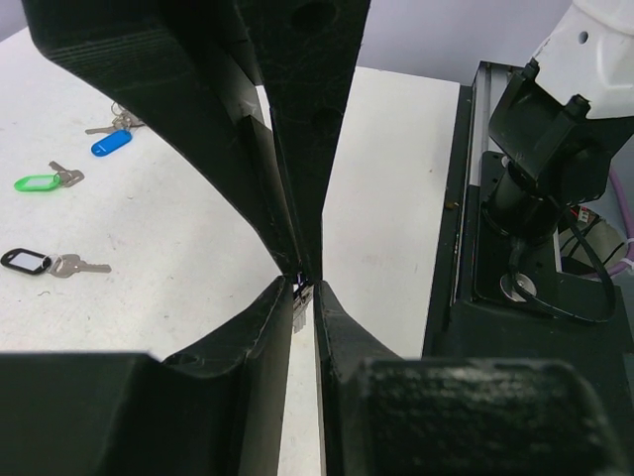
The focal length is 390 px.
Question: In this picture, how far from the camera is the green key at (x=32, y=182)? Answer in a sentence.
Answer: The camera's distance to the green key at (x=32, y=182) comes out to 41.1 centimeters.

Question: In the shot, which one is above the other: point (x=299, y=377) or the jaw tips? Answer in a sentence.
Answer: The jaw tips appear above point (x=299, y=377) in the shot.

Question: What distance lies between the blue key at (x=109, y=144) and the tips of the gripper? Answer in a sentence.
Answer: Right now, the blue key at (x=109, y=144) is 40.1 centimeters from the gripper tips.

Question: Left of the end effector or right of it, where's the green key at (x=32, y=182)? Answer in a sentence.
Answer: Aligning the TCP with the green key at (x=32, y=182) requires a shift to the left.

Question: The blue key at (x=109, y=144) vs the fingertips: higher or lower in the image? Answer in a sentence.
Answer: In the image, the blue key at (x=109, y=144) appears higher than the fingertips.

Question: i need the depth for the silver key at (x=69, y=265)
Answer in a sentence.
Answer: From the viewpoint of this photo, the silver key at (x=69, y=265) is 35.0 centimeters away.

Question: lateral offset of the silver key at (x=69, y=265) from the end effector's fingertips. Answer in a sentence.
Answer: Lining my fingers up with the silver key at (x=69, y=265) takes a sideways move of 21.9 centimeters left.

